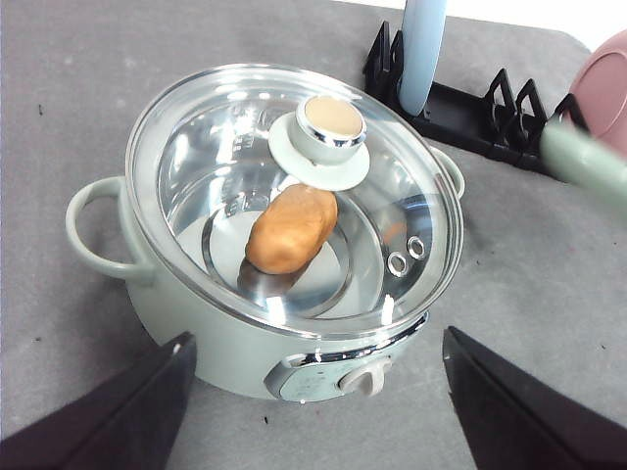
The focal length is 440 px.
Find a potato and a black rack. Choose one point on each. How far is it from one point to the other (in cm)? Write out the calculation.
Potato: pixel (290, 232), depth ≈ 33.4 cm
Black rack: pixel (477, 124), depth ≈ 68.0 cm
Difference in the image plane ≈ 30.6 cm
Depth difference = 68.0 - 33.4 = 34.6 cm
Total distance = √(difference in the image plane² + depth difference²) = √(30.6² + 34.6²) = 46.2 cm
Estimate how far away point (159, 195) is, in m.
0.28
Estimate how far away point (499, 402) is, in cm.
9.3
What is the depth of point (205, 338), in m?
0.28
